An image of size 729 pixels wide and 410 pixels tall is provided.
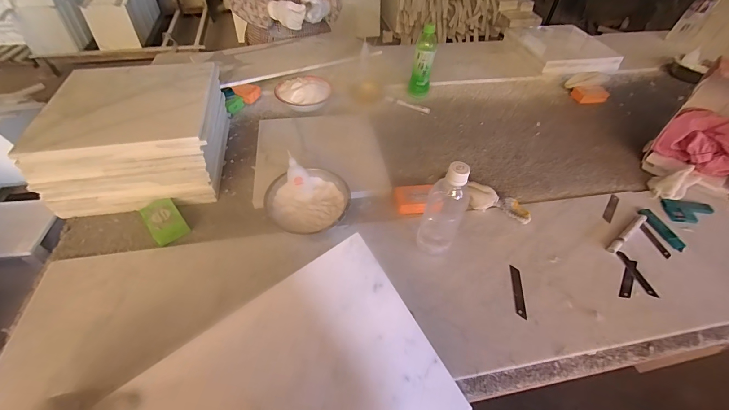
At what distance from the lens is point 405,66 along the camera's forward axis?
3.565 ft

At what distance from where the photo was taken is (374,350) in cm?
43.5

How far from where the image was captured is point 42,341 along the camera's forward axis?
467mm

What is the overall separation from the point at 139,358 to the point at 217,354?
164mm

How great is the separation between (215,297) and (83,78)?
57.3 centimetres

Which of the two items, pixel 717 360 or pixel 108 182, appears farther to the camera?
pixel 717 360

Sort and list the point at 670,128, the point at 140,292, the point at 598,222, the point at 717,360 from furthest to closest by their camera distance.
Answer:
the point at 717,360 → the point at 670,128 → the point at 598,222 → the point at 140,292

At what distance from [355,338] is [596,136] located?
888mm

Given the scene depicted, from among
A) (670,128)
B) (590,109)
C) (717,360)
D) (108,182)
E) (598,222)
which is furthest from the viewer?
(717,360)

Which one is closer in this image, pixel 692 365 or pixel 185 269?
pixel 185 269

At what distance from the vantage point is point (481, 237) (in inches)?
24.04

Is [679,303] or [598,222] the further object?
[598,222]

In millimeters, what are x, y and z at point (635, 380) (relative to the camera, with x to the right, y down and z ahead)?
(1055, 682, 1198)

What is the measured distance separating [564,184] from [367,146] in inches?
19.21

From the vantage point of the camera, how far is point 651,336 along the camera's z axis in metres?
0.51

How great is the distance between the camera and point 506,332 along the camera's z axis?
49.6cm

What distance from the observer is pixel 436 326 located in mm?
510

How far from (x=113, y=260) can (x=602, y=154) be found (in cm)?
113.4

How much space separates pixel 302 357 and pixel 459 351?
9.50 inches

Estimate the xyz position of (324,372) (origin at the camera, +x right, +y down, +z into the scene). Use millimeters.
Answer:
(-55, 230, 423)

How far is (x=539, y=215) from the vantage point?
0.65 m

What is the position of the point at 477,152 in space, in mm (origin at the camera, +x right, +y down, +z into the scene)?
(295, -138, 803)

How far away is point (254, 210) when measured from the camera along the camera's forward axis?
0.65 metres
